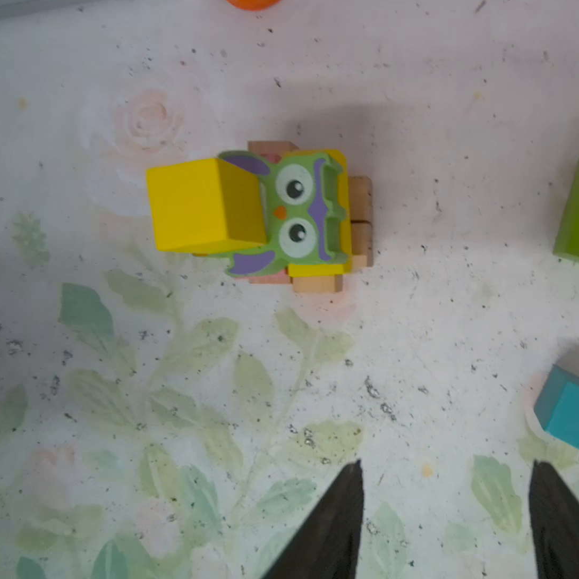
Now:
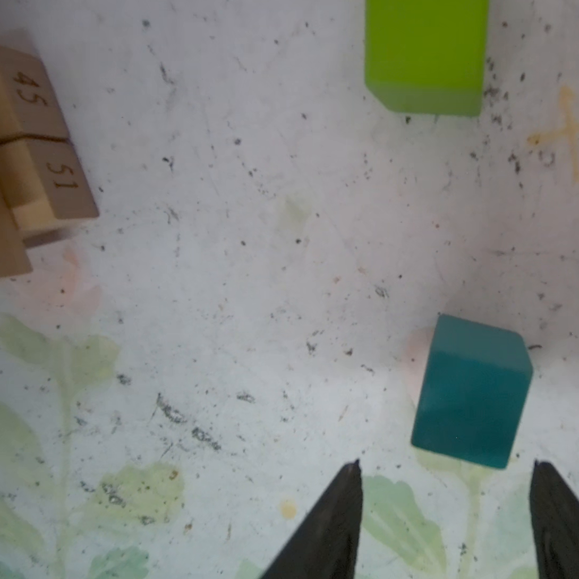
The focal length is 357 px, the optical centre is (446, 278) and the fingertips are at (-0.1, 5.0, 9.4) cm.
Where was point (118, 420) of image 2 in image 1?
[334, 388]
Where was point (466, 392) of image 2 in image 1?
[578, 407]
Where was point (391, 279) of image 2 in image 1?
[530, 339]
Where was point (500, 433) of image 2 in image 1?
out of view
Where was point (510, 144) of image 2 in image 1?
out of view
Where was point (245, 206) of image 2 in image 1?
[459, 281]
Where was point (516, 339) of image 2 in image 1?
out of view
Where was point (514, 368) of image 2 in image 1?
out of view
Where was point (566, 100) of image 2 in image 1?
out of view
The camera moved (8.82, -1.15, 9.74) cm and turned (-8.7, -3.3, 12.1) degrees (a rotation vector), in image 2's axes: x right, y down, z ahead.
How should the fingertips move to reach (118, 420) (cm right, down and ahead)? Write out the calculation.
In image 1: (334, 388)
Lens distortion: small
Without the rotation = (334, 388) rotated by (8.7, 3.3, -12.1) degrees = (378, 348)
Shift in x = 378 - 118 = 260 px
Pixels from centre = 378 - 446 = -68 px
Depth = (focal length * move right - pixels from centre * move ahead) / shift = (357 * 8.82 - (-68) * 9.74) / 260 = (3148.74 - (-662.32)) / 260 = 3811.06 / 260 = 14.7 cm
Right of the camera ≈ -13.5 cm
Down from the camera ≈ 5.4 cm
Offset = (right, down, depth) - fingertips = (-13.5, 5.4, 14.7) - (-0.1, 5.0, 9.4) = (-13.4, 0.4, 5.3) cm
Is that point where the fingertips would close? no
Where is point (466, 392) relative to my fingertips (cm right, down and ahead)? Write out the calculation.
In image 1: (578, 407)
Lens distortion: small
Without the rotation = (578, 407) rotated by (8.7, 3.3, -12.1) degrees = (615, 319)
Shift in x = 615 - 466 = 149 px
Pixels from centre = 615 - 446 = 169 px
Depth = (focal length * move right - pixels from centre * move ahead) / shift = (357 * 8.82 - 169 * 9.74) / 149 = (3148.74 - 1646.06) / 149 = 1502.68 / 149 = 10.1 cm
Right of the camera ≈ 0.6 cm
Down from the camera ≈ 3.0 cm
Offset = (right, down, depth) - fingertips = (0.6, 3.0, 10.1) - (-0.1, 5.0, 9.4) = (0.7, -2.0, 0.7) cm
Is that point where the fingertips would close? no
